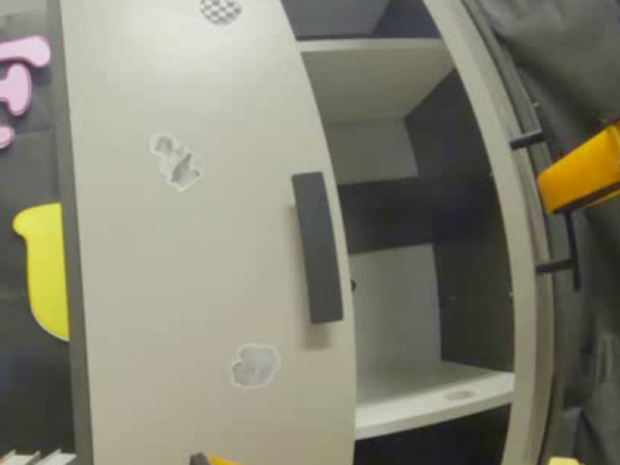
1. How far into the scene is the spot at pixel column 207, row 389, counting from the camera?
It's about 45.6 centimetres away.
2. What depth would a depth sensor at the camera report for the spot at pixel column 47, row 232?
Its depth is about 97.9 centimetres.
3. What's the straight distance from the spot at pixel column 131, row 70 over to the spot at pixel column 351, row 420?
Roughly 47.7 centimetres in a straight line.
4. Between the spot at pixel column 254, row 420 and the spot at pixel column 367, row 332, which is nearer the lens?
The spot at pixel column 254, row 420, by the look of it.
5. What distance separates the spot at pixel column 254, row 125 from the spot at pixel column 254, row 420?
Estimated: 33.3 centimetres.
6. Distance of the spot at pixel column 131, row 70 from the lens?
49.1 centimetres or so.
